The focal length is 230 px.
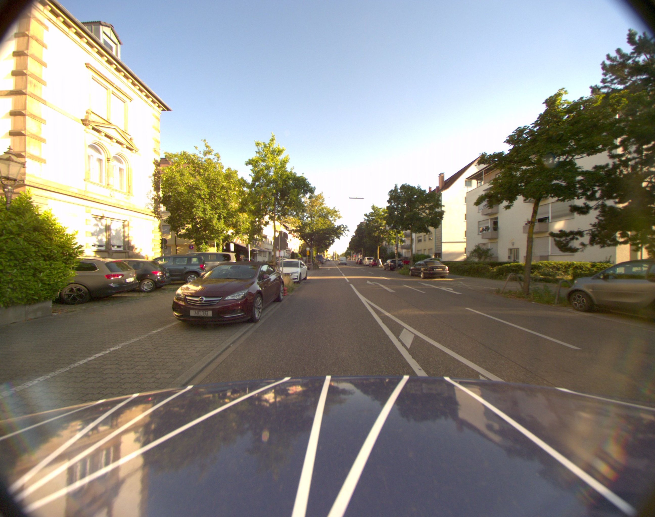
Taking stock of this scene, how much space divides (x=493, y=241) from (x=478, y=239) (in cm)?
283

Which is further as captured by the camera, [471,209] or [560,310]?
[471,209]

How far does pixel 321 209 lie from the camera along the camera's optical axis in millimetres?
35875

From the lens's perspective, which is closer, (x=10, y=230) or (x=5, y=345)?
(x=5, y=345)

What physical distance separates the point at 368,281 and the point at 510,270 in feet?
30.8

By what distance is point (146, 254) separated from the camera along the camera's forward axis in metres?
16.1

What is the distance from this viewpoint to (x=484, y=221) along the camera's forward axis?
28.2m

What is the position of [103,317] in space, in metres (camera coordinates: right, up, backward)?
(-6.09, -1.52, -6.23)

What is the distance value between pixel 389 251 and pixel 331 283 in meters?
59.4

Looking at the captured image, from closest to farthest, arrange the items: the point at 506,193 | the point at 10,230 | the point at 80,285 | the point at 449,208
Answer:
the point at 10,230, the point at 80,285, the point at 506,193, the point at 449,208

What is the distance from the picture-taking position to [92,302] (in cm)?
812

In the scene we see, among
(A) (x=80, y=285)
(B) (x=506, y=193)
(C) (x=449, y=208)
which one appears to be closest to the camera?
(A) (x=80, y=285)

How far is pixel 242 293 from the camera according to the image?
5222mm

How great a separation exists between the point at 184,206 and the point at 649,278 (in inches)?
957

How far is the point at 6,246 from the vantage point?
480 cm

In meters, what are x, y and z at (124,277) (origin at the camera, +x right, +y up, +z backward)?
(-7.09, -0.56, -7.98)

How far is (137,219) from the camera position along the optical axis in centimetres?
1529

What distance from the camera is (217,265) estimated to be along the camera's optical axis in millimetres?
15422

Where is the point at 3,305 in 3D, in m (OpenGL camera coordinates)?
(-6.67, -0.90, -4.72)

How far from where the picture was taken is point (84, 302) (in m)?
7.17

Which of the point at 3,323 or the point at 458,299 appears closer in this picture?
the point at 3,323

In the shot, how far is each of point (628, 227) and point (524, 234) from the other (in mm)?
15773

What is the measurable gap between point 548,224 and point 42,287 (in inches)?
1154
